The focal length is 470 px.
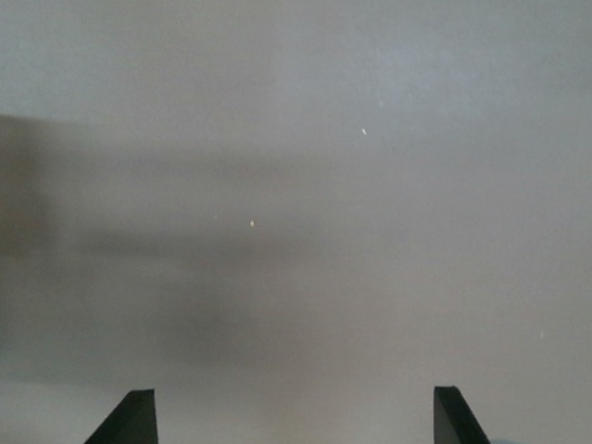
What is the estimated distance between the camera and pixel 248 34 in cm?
52.8

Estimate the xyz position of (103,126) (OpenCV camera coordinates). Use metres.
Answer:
(-0.225, -0.112, 0.567)

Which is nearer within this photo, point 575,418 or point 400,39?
point 400,39

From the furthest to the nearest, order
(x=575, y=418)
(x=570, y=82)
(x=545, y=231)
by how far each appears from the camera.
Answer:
1. (x=575, y=418)
2. (x=545, y=231)
3. (x=570, y=82)

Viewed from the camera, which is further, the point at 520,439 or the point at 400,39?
the point at 520,439

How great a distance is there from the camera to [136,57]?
21.48 inches

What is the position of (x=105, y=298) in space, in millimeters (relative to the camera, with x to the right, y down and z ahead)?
(-243, 98, 619)

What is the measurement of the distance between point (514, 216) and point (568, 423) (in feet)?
0.988

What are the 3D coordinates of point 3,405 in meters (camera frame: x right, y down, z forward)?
(-0.403, 0.254, 0.671)

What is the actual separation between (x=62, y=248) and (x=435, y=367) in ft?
1.632

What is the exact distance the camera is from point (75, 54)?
1.808ft

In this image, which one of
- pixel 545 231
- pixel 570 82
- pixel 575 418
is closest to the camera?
pixel 570 82

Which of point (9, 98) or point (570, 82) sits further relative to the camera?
point (9, 98)

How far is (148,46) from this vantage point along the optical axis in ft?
1.776

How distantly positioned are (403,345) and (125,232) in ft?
1.239

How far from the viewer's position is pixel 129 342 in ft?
2.071

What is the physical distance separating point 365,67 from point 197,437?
0.533 metres

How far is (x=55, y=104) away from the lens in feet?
1.859

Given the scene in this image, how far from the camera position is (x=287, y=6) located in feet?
1.698

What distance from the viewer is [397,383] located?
61.1 cm

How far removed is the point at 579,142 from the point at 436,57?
192 millimetres

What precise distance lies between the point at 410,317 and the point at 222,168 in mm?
296

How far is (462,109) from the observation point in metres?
0.524
